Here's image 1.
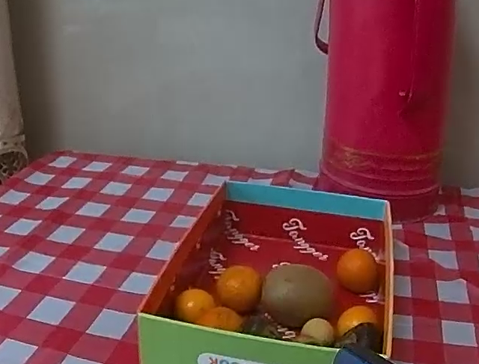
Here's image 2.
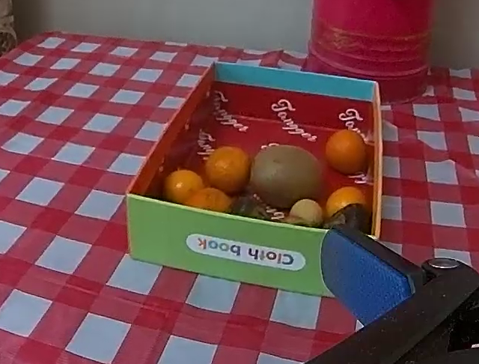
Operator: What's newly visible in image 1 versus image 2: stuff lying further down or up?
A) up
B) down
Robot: A
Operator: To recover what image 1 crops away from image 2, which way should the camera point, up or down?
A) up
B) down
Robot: B
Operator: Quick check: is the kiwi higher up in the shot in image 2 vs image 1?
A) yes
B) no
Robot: A
